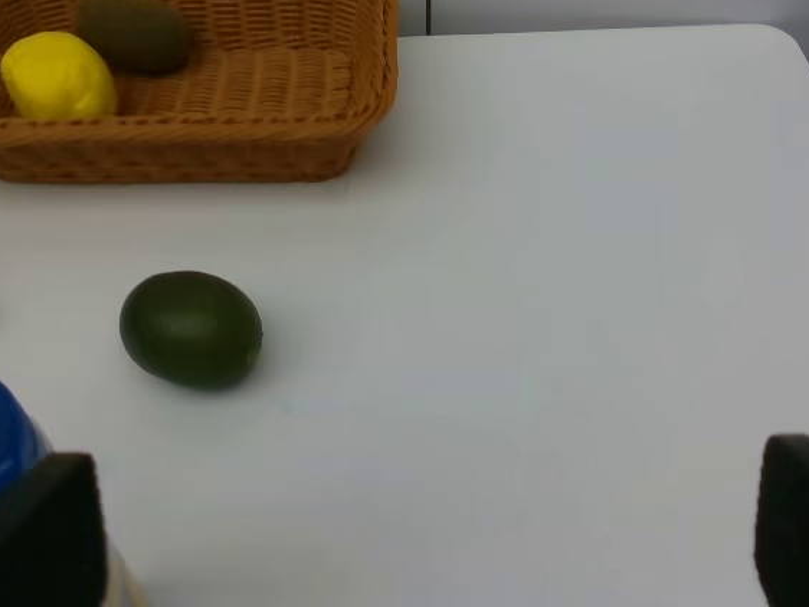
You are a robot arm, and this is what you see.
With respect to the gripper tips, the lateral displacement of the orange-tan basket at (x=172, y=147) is 12.8 centimetres left.
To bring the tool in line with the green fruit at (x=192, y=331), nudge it left.
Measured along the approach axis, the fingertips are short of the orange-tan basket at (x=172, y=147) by 41.4 centimetres.
